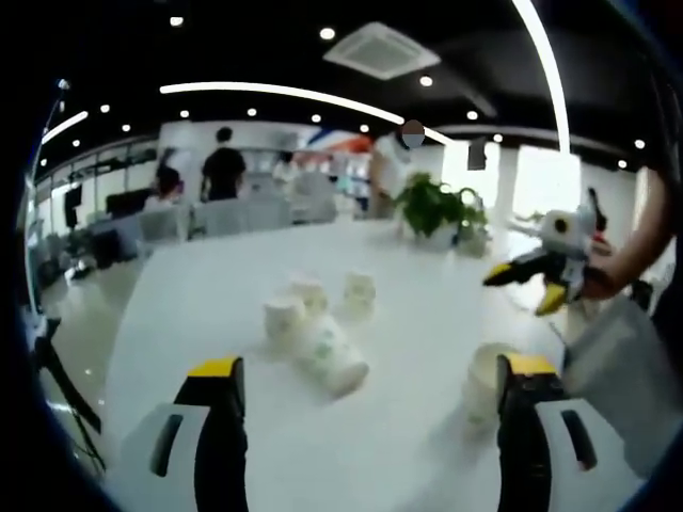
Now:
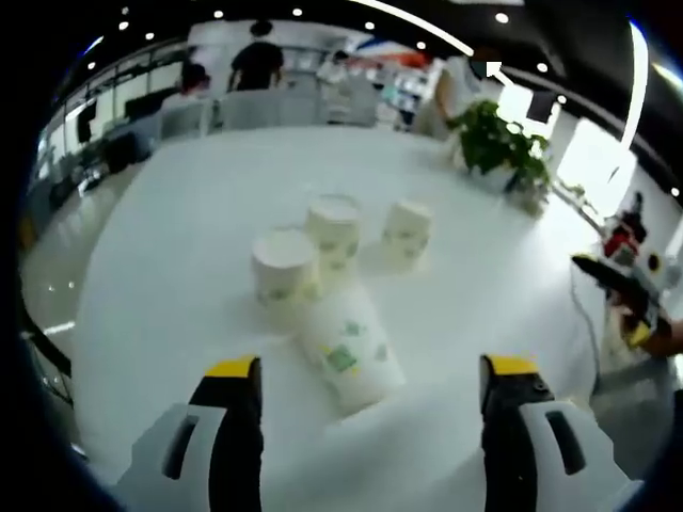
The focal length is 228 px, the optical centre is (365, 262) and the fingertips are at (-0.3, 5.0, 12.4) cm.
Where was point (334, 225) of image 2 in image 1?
[310, 288]
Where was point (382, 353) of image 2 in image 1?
[348, 347]
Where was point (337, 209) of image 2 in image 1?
[309, 279]
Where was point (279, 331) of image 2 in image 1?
[283, 357]
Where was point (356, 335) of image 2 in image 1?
[331, 336]
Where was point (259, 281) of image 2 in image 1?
[269, 318]
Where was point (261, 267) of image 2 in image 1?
[271, 309]
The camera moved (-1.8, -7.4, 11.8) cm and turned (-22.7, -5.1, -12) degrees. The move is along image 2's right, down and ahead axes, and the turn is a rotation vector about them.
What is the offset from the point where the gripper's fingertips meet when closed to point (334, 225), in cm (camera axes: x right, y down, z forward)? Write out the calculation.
Same point in image 1: (310, 288)
Lens distortion: small
With the camera's turn undone = (310, 288) rotated by (22.7, 5.1, 12) degrees = (335, 186)
Disparity in y = 186 − 225 = -39 px
Pixels from centre = 186 − 262 = -76 px
Depth = (focal length × move down − pixels from centre × move ahead) ÷ disparity = (228 × (-7.4) − (-76) × 11.8) ÷ (-39) = (-1687.2 − (-896.8)) ÷ (-39) = -790.4 ÷ (-39) = 20.3 cm
Right of the camera = (x − centre x) × depth ÷ focal length = (334 − 365) × 20.3 ÷ 228 = -2.8 cm
Down from the camera = (y − centre y) × depth ÷ focal length = (225 − 262) × 20.3 ÷ 228 = -3.3 cm
Offset = (right, down, depth) − fingertips = (-2.8, -3.3, 20.3) − (-0.3, 5.0, 12.4) = (-2.5, -8.3, 7.9) cm
Is that point where the fingertips would close? no
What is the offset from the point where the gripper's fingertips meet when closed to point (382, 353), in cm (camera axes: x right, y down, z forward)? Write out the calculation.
Same point in image 1: (348, 347)
Lens distortion: small
With the camera's turn undone = (348, 347) rotated by (22.7, 5.1, 12) degrees = (362, 251)
Disparity in y = 251 − 353 = -102 px
Pixels from centre = 251 − 262 = -11 px
Depth = (focal length × move down − pixels from centre × move ahead) ÷ disparity = (228 × (-7.4) − (-11) × 11.8) ÷ (-102) = (-1687.2 − (-129.8)) ÷ (-102) = -1557.4 ÷ (-102) = 15.3 cm
Right of the camera ≈ 1.2 cm
Down from the camera ≈ 6.5 cm
Offset = (right, down, depth) − fingertips = (1.2, 6.5, 15.3) − (-0.3, 5.0, 12.4) = (1.5, 1.5, 2.9) cm
Is that point where the fingertips would close? no
